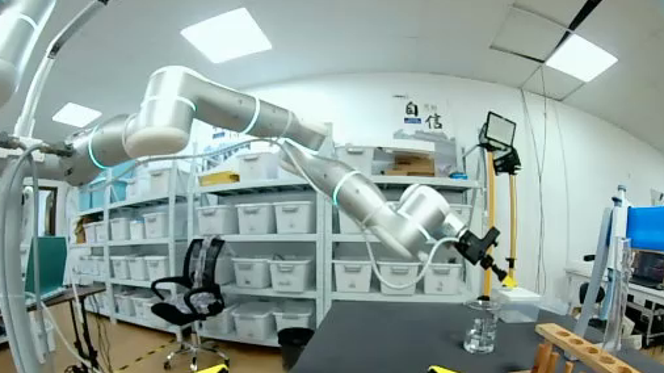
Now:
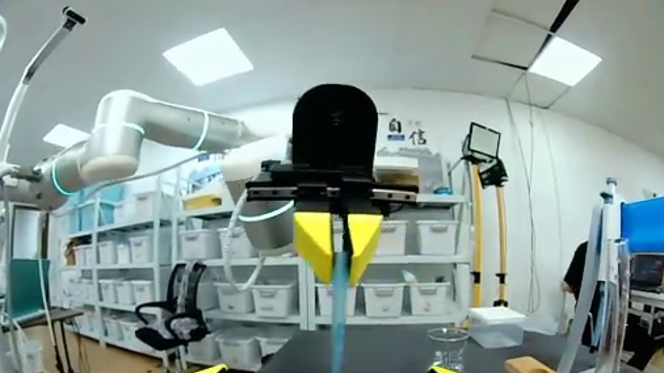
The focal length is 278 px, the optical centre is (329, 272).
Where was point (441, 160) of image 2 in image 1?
[456, 145]
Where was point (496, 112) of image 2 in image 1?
[511, 101]
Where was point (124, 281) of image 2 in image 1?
[136, 257]
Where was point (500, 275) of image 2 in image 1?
[510, 259]
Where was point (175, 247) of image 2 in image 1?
[191, 223]
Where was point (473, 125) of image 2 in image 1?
[490, 114]
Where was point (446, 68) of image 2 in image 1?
[464, 56]
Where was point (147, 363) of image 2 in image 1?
[161, 338]
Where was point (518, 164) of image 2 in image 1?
[531, 153]
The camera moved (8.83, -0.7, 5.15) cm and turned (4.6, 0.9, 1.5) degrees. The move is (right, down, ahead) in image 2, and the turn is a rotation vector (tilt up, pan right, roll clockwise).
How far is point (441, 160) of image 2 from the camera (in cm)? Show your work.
Same point in image 1: (456, 145)
Lens distortion: too large to triangulate
Depth ≈ 222.1 cm
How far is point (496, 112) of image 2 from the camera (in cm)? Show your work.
Same point in image 1: (511, 101)
Lens distortion: too large to triangulate
Depth ≈ 209.5 cm
